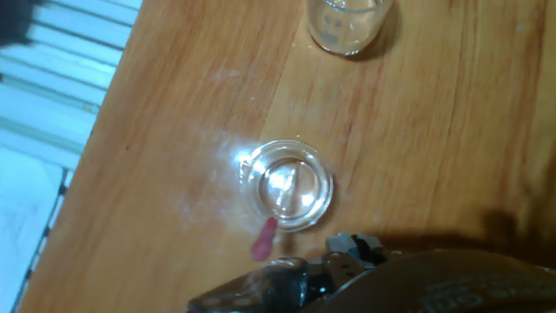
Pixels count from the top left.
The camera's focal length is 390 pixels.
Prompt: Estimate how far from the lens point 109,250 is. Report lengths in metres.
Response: 0.389

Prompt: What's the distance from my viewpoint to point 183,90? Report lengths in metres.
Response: 0.402

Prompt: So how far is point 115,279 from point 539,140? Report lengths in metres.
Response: 0.433

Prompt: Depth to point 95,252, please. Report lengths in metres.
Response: 0.389

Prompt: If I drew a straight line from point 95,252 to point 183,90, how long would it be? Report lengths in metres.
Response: 0.182

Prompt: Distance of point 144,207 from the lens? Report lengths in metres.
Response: 0.392

